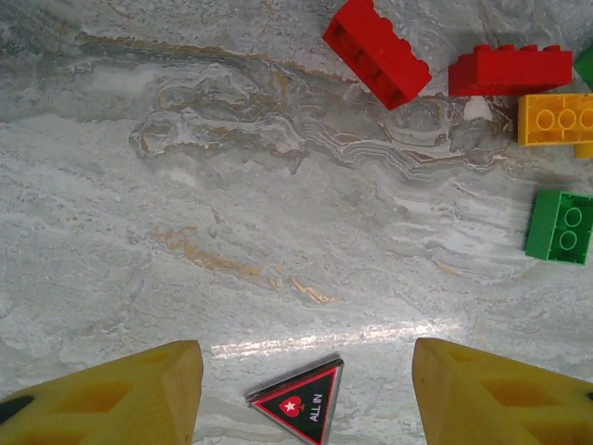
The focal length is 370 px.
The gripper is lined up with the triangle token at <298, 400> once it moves zero centimetres to the left and fourteen centimetres down.
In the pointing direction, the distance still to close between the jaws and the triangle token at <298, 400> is ten centimetres.
